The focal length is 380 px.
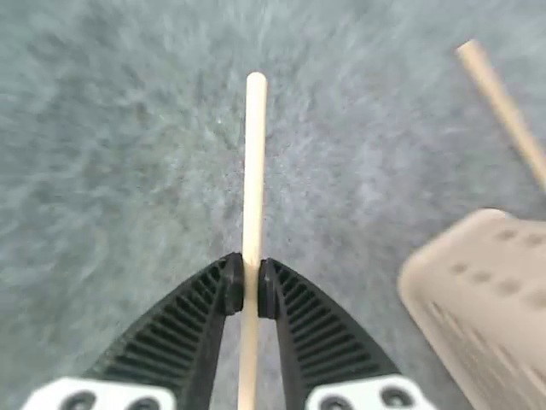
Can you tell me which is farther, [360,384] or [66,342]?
[66,342]

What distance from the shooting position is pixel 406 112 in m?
0.195

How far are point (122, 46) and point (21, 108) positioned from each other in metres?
0.053

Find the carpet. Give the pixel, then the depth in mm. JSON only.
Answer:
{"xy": [101, 128], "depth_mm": 179}

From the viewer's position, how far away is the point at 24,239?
0.591 ft

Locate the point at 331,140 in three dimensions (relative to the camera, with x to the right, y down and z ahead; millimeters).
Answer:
(25, -32, 192)

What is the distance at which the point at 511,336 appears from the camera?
122mm

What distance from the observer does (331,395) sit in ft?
0.245

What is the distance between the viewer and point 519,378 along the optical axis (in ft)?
0.400

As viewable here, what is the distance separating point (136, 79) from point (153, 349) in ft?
0.437

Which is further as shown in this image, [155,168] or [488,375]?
[155,168]

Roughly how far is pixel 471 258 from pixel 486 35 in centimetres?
11.3

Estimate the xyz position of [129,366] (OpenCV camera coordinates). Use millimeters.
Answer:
(-33, 35, 83)

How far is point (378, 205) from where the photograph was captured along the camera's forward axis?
0.198 metres

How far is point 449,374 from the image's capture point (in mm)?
211

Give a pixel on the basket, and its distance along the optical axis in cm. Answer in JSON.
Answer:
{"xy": [479, 281], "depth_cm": 15.3}

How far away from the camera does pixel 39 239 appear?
0.181 metres

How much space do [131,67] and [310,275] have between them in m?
0.131

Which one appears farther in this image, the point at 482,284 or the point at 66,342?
the point at 66,342
